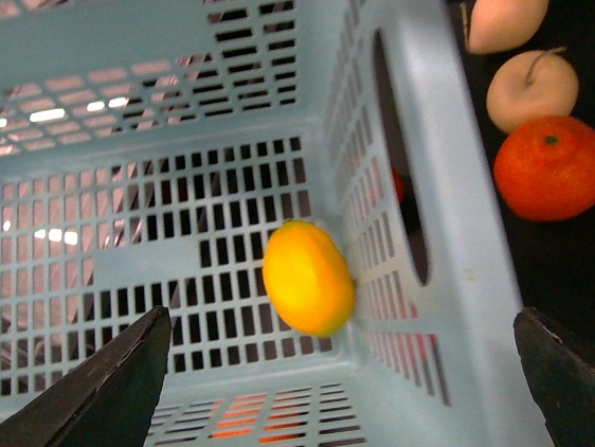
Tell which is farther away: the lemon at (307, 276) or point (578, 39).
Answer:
point (578, 39)
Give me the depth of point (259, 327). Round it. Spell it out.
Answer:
thirty-three centimetres
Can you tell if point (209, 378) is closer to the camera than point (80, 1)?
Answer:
no
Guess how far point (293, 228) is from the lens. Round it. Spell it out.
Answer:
thirty centimetres
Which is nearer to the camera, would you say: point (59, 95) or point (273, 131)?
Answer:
point (59, 95)
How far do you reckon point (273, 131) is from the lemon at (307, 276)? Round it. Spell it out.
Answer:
fourteen centimetres
